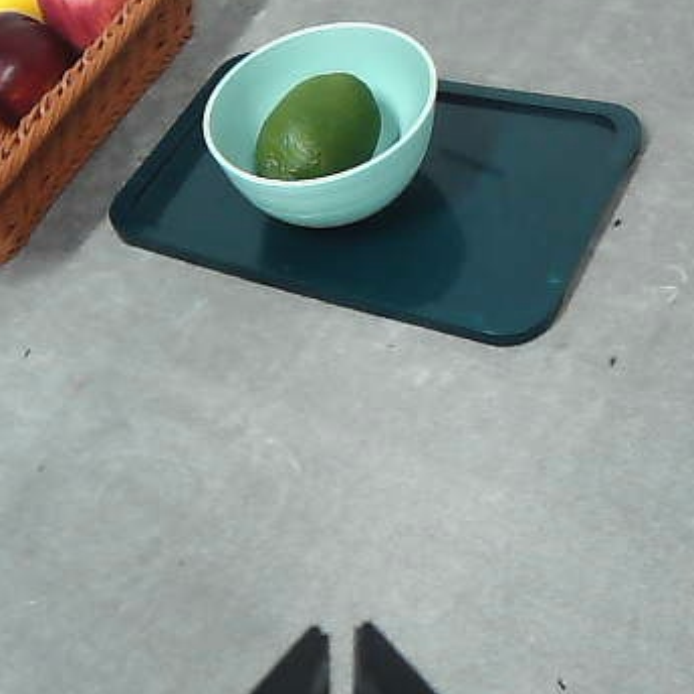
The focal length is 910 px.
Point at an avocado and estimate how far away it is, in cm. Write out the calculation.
Position in the image: (315, 126)
Edge pixels: (263, 127), (380, 127)
Size in pixels = 380 − 263 = 117 px
Actual size ≈ 5.9 cm
Depth = focal length × actual size ÷ size in pixels = 910 × 5.9 ÷ 117 = 45.9 cm
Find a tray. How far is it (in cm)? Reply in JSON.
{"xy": [501, 216], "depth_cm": 46.6}
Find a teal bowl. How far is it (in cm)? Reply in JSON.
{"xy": [321, 184], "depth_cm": 42.3}
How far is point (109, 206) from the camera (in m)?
0.539
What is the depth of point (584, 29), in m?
0.536
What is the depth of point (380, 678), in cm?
10.4
